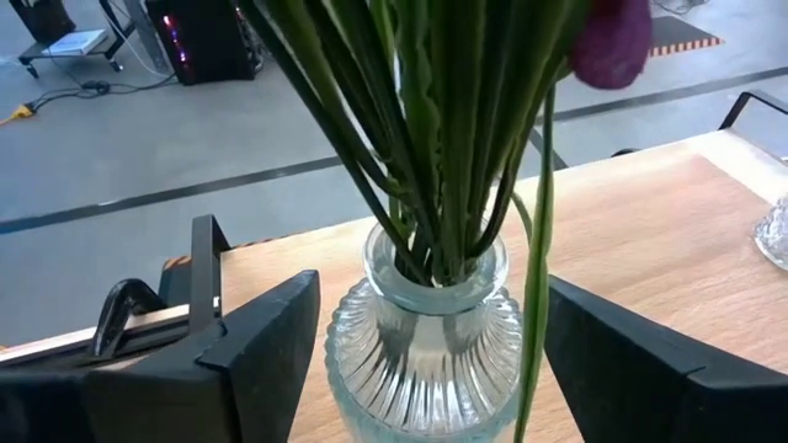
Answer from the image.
From the camera's viewpoint, should the vase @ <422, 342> be moved left or right to close the sideways gap to the purple flower @ <608, 54>? Answer in JSON. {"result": "right"}
Would a block dropped immediately to the image-left of the vase crowd the space between the vase and the purple flower @ <608, 54>? Answer in JSON. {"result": "no"}
To crop the purple flower @ <608, 54> out of the photo while keeping the vase, which edge should you trim from: top or bottom? Answer in JSON. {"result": "top"}
A horizontal line sweeps up the photo from the bottom edge. Which of the purple flower @ <608, 54> or the vase does it touch first? Answer in JSON. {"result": "the vase"}
Under the convention that brightness falls off with distance from the lens in a depth image, which object shows up more dimly, the purple flower @ <608, 54> or the vase? Answer in JSON. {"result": "the vase"}
For an observer way out past the vase and the purple flower @ <608, 54>, facing the camera, which would be the background object, the purple flower @ <608, 54> or the vase? Answer in JSON. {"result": "the purple flower"}
